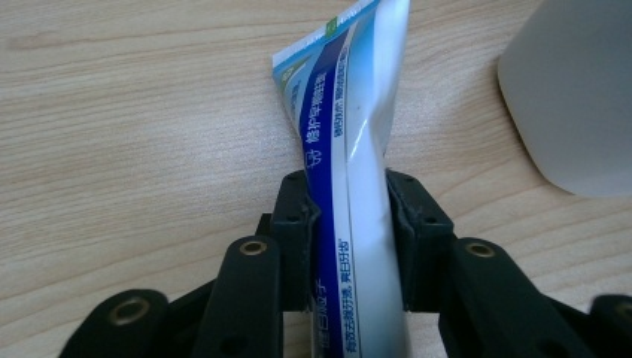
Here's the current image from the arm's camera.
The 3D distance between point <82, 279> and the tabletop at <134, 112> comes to 6.6 centimeters.
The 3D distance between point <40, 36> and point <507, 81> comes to 19.3 centimeters.
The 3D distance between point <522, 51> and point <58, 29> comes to 18.6 centimeters.
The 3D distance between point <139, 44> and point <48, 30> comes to 4.1 centimeters.
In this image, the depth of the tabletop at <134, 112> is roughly 13.0 centimeters.
